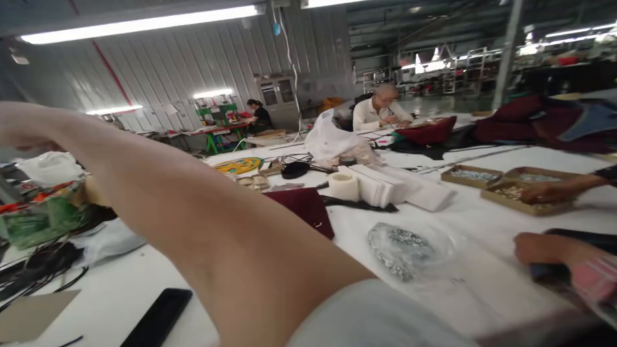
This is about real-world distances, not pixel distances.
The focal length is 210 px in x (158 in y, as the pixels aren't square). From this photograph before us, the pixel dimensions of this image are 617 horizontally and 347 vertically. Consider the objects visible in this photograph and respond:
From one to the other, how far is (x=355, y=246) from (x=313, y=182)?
0.47 m

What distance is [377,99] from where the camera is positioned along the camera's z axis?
1707mm

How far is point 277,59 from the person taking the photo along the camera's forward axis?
12.768 feet

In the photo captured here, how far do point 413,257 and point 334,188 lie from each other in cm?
35.5

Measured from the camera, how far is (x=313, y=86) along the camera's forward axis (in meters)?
4.35

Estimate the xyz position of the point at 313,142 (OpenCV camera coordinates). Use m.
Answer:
(0.020, -0.183, 0.924)

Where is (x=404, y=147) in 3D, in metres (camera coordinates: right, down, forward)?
(0.547, -0.206, 1.289)

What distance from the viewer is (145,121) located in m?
4.33

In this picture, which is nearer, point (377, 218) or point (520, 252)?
point (520, 252)

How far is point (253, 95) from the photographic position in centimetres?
410.1

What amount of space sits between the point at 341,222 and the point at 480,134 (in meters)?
1.16

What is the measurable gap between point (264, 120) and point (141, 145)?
409.5cm

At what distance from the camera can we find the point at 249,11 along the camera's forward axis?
0.89 meters

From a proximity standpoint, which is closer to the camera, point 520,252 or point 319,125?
point 520,252

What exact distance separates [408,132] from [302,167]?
68.9 centimetres

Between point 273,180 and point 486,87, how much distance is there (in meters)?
8.99

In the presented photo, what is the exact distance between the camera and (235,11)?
0.92 meters

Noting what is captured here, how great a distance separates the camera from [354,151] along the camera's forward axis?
100.0cm

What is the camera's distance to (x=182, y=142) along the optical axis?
14.955ft

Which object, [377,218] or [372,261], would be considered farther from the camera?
[377,218]

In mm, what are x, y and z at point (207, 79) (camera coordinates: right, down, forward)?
(-2169, -2681, 3883)

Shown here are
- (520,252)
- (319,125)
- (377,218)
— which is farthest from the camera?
(319,125)

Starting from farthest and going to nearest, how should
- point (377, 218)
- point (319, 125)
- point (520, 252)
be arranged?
point (319, 125), point (377, 218), point (520, 252)
